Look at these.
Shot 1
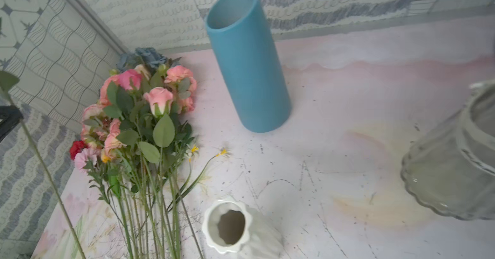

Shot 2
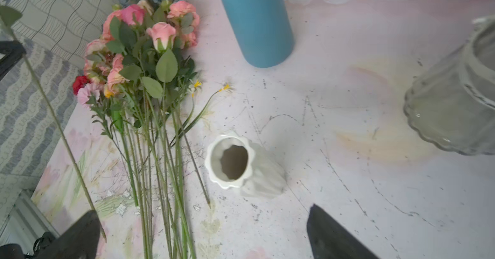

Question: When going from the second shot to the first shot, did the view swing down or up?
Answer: up

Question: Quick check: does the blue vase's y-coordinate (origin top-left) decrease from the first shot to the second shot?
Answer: yes

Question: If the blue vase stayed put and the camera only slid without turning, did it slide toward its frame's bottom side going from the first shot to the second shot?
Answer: yes

